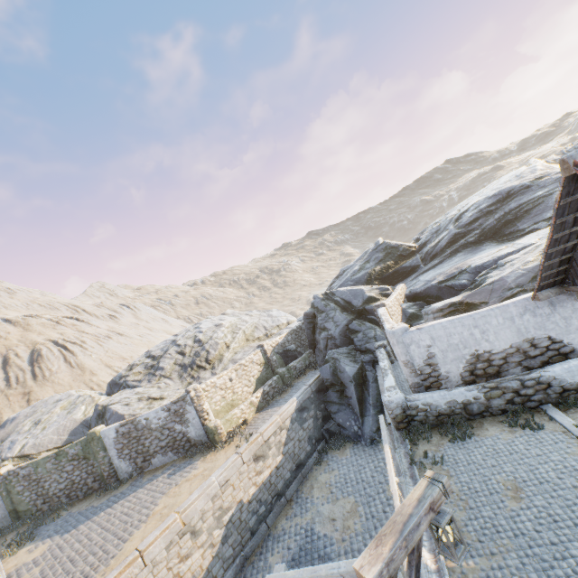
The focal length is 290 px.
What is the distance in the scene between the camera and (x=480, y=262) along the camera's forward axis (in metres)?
16.0

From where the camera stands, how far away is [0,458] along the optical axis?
59.6ft

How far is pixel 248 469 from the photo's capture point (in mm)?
13023

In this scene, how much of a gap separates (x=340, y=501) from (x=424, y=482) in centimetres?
1106

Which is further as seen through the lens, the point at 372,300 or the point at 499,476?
the point at 372,300

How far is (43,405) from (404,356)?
28.7 metres

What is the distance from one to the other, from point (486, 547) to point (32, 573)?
622 inches

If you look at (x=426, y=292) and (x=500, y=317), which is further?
(x=426, y=292)

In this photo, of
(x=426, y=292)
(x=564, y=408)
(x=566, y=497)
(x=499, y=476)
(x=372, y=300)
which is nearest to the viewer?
(x=566, y=497)

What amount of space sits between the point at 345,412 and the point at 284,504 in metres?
5.59

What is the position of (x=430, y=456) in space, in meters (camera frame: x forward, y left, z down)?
(8.15, -3.99, 4.72)

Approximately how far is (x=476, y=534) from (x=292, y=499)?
1024 centimetres

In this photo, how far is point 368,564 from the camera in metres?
2.97

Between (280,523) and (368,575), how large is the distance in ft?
40.6

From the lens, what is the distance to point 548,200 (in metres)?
17.4

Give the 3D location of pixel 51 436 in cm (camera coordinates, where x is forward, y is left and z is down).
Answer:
(1898, 1563, 970)

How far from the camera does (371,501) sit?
1171cm

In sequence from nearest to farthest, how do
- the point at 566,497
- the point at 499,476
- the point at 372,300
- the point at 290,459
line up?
1. the point at 566,497
2. the point at 499,476
3. the point at 290,459
4. the point at 372,300

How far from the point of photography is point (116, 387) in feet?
79.1

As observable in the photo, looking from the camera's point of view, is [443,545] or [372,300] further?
[372,300]

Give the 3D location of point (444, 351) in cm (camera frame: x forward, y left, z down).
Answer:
(928, -500, 202)

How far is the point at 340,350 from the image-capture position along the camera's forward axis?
17.8 m

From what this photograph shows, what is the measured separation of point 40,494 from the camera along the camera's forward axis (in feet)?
53.3
